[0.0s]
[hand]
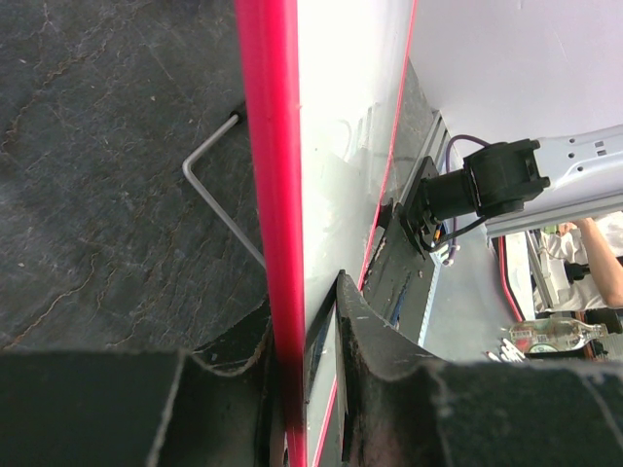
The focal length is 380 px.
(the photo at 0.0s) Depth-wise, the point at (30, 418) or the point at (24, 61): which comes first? Should be the point at (30, 418).
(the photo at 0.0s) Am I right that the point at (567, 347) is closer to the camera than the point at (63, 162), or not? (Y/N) N
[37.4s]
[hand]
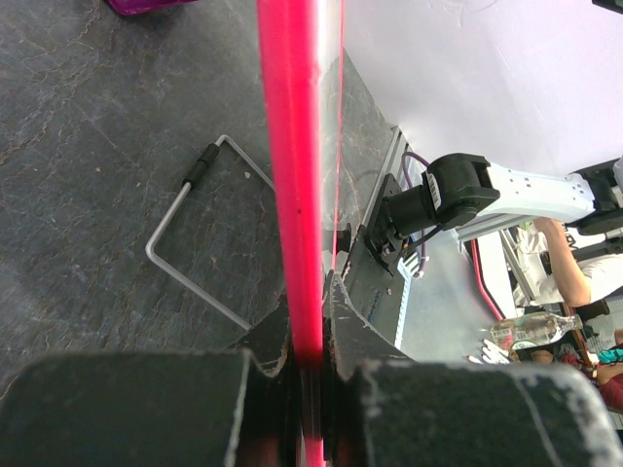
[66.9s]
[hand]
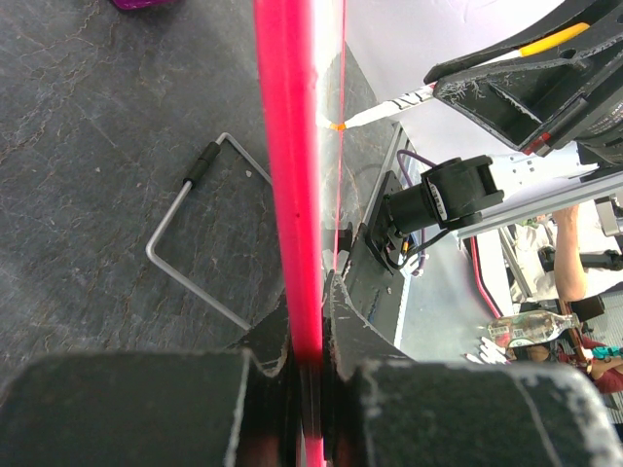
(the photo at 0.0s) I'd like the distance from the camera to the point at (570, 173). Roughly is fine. The depth is 43 cm.
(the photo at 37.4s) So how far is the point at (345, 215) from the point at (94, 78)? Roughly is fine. Straight line: 30 cm.
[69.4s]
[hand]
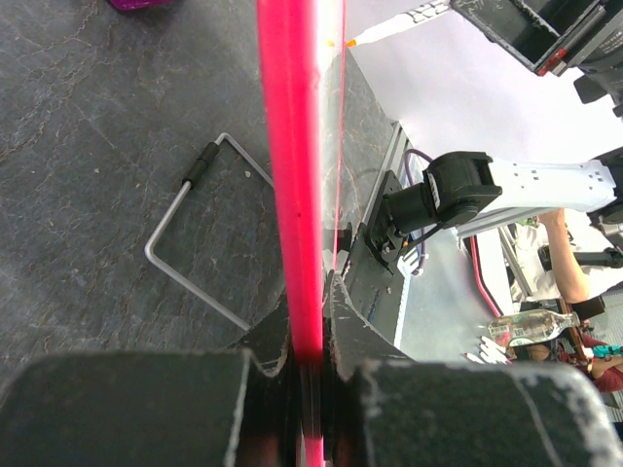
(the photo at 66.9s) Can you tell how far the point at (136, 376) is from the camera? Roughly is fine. Roughly 3 cm from the viewpoint.
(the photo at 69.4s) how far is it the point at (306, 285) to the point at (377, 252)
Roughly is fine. Estimated: 43 cm.
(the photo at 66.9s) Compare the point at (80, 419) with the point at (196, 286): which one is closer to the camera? It's the point at (80, 419).
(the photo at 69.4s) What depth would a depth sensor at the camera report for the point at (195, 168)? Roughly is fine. The camera is 29 cm from the point at (195, 168).
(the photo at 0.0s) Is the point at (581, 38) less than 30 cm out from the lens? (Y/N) N
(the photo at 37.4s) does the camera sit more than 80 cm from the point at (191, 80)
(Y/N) N
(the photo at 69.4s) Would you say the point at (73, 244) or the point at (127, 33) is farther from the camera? It would be the point at (127, 33).
